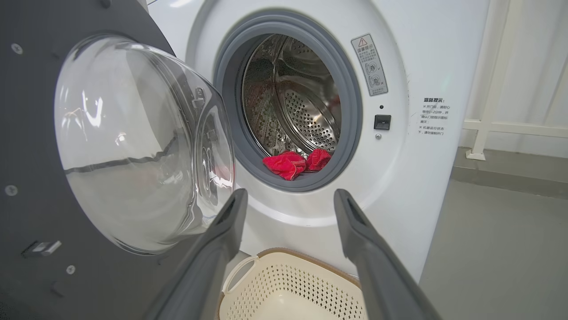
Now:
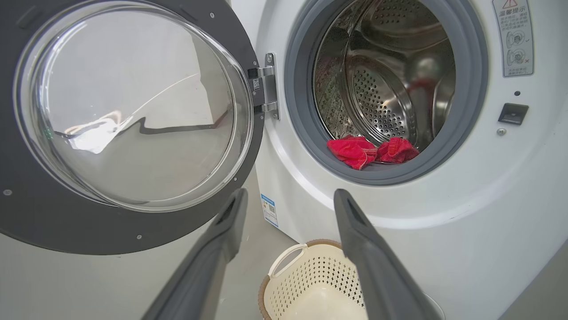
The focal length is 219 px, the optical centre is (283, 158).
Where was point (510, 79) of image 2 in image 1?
[374, 97]
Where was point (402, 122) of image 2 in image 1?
[330, 134]
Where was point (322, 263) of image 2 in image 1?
[276, 271]
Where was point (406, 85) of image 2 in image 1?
[327, 103]
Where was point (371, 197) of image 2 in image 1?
[303, 202]
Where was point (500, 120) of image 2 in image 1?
[375, 127]
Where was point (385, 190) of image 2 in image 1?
[313, 194]
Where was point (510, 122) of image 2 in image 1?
[382, 129]
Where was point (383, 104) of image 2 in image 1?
[313, 120]
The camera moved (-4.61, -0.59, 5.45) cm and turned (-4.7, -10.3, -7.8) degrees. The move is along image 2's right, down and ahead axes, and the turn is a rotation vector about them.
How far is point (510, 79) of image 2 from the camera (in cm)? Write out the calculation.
Match in image 1: (374, 97)
Lens distortion: too large to triangulate
Depth ~ 22.0 cm
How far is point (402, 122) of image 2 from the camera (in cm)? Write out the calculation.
Match in image 1: (330, 134)
Lens distortion: small
Without the rotation = (330, 134) rotated by (4.7, 10.3, 7.8) degrees = (378, 124)
Parallax in x = 378 - 402 = -24 px
Pixels from centre = 378 - 283 = 95 px
Depth = (focal length * move right - pixels from centre * move ahead) / parallax = (219 * (-4.61) - 95 * 5.45) / (-24) = (-1009.59 - 517.75) / (-24) = -1527.34 / (-24) = 63.6 cm
